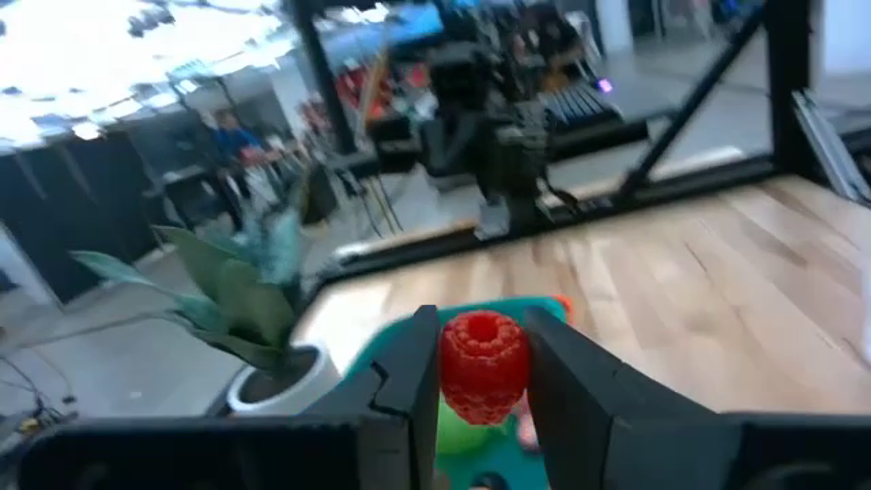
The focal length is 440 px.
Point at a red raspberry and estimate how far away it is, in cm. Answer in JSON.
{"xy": [485, 342], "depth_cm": 9.6}
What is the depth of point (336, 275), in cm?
77.1
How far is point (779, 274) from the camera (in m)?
0.45
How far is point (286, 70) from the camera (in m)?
3.98
